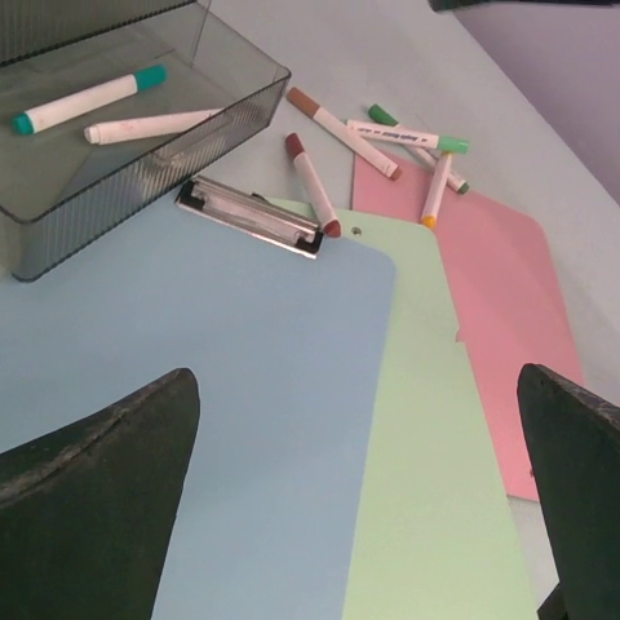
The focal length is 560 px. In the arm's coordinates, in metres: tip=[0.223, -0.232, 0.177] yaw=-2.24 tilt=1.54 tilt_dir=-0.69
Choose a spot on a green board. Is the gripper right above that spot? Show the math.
Green board: pixel (437, 554)
Spot straight below the gripper: (201, 534)
Error right in the picture: about 0.134 m
Error up in the picture: about 0.005 m (measured parallel to the ground, though from here the point appears below the landing spot)
Picture right, in the arm's axes = (cos(yaw), sin(yaw)) = (cos(-2.24), sin(-2.24)) = (-0.620, -0.784)
Picture up, in the arm's axes = (-sin(yaw), cos(yaw)) = (0.784, -0.620)
Move = error right * picture right + error up * picture up = 0.134 * (-0.620, -0.784) + 0.005 * (0.784, -0.620) = (-0.079, -0.108) m
Goal = tip + move = (0.223, -0.232) + (-0.079, -0.108) = (0.144, -0.340) m
Length of the move = sqrt((-0.079)^2 + (-0.108)^2) = 0.134 m
Lined up (within 0.02 m)? 0.134 >= 0.02, so no
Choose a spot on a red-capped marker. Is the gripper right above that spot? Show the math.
Red-capped marker: pixel (315, 190)
Spot straight below the gripper: (201, 534)
Error right in the picture: about 0.038 m
Error up in the picture: about 0.244 m
Picture right, in the arm's axes = (cos(yaw), sin(yaw)) = (cos(-2.24), sin(-2.24)) = (-0.620, -0.784)
Picture up, in the arm's axes = (-sin(yaw), cos(yaw)) = (0.784, -0.620)
Move = error right * picture right + error up * picture up = 0.038 * (-0.620, -0.784) + 0.244 * (0.784, -0.620) = (0.168, -0.181) m
Goal = tip + move = (0.223, -0.232) + (0.168, -0.181) = (0.391, -0.413) m
Length of the move = sqrt(0.168^2 + (-0.181)^2) = 0.247 m
Lined up (within 0.02 m)? 0.247 >= 0.02, so no
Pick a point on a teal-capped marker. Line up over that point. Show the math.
Teal-capped marker: pixel (49, 115)
Spot straight below the gripper: (201, 534)
Error right in the picture: about -0.137 m
Error up in the picture: about 0.225 m
Picture right, in the arm's axes = (cos(yaw), sin(yaw)) = (cos(-2.24), sin(-2.24)) = (-0.620, -0.784)
Picture up, in the arm's axes = (-sin(yaw), cos(yaw)) = (0.784, -0.620)
Move = error right * picture right + error up * picture up = -0.137 * (-0.620, -0.784) + 0.225 * (0.784, -0.620) = (0.261, -0.032) m
Goal = tip + move = (0.223, -0.232) + (0.261, -0.032) = (0.484, -0.264) m
Length of the move = sqrt(0.261^2 + (-0.032)^2) = 0.263 m
Already lined up (within 0.02 m)? 0.263 >= 0.02, so no
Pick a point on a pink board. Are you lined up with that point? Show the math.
Pink board: pixel (494, 248)
Spot straight below the gripper: (201, 534)
Error right in the picture: about 0.223 m
Error up in the picture: about 0.281 m
Picture right, in the arm's axes = (cos(yaw), sin(yaw)) = (cos(-2.24), sin(-2.24)) = (-0.620, -0.784)
Picture up, in the arm's axes = (-sin(yaw), cos(yaw)) = (0.784, -0.620)
Move = error right * picture right + error up * picture up = 0.223 * (-0.620, -0.784) + 0.281 * (0.784, -0.620) = (0.082, -0.349) m
Goal = tip + move = (0.223, -0.232) + (0.082, -0.349) = (0.305, -0.581) m
Length of the move = sqrt(0.082^2 + (-0.349)^2) = 0.359 m
Lined up (within 0.02 m)? 0.359 >= 0.02, so no
